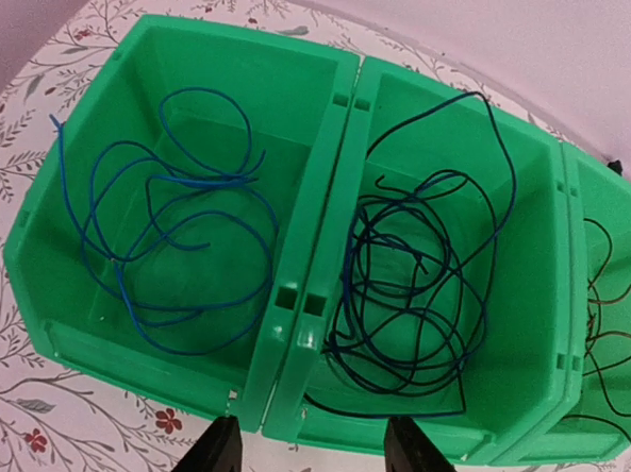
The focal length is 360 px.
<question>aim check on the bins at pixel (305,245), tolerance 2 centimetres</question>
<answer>no</answer>
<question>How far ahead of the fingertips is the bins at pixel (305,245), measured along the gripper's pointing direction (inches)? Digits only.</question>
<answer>2.1</answer>
